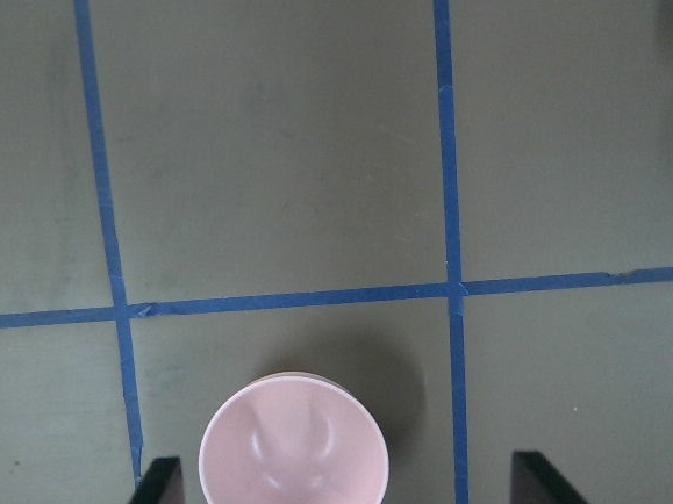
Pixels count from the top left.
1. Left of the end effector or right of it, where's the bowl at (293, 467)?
left
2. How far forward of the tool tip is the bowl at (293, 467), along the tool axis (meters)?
0.219
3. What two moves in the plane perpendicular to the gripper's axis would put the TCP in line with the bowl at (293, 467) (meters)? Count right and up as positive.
[-0.021, -0.107]
